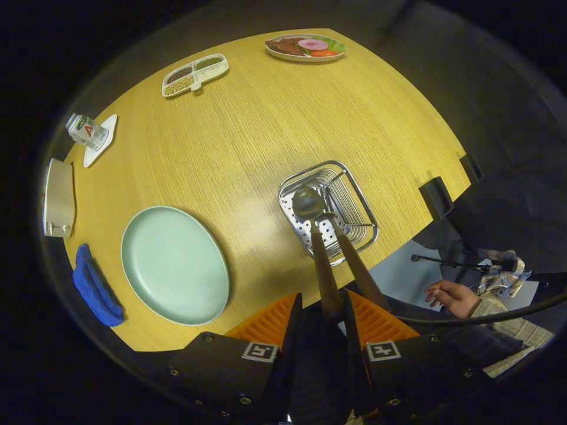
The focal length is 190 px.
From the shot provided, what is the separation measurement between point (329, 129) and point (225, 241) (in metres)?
0.27

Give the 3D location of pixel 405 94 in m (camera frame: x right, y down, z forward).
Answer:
(0.276, -0.349, 0.307)

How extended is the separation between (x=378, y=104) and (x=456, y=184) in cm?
27.2

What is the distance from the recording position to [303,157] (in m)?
0.29

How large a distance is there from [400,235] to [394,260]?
1038 mm

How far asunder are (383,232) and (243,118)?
32.8 centimetres

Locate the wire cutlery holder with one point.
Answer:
[333,206]

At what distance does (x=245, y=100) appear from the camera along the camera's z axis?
11.61 inches

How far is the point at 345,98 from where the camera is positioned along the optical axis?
0.30 meters

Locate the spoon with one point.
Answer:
(316, 236)

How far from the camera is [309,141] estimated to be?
0.950ft

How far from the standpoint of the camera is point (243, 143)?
28.5 centimetres

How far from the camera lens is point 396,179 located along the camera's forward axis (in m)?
0.28

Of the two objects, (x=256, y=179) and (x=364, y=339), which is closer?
(x=364, y=339)

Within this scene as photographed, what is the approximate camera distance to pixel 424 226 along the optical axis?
10.96 inches

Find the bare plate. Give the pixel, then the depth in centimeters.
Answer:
(175, 265), 25.0 centimeters

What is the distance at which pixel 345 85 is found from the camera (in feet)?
0.99

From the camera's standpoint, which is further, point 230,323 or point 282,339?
point 230,323

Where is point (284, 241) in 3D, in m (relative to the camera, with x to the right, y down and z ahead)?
(0.000, 0.047, 0.273)

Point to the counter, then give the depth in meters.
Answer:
(249,147), 0.285 meters
